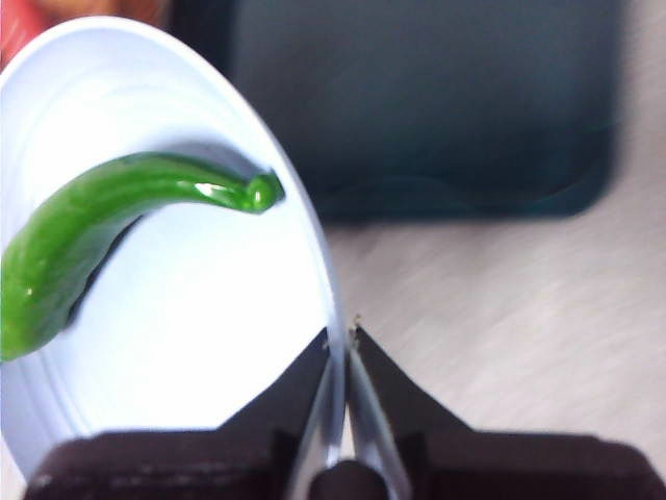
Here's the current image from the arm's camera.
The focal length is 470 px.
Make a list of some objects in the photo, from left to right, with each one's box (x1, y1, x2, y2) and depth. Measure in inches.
- green chili pepper: [0, 152, 283, 360], 6.6 in
- dark tray: [172, 0, 622, 220], 9.6 in

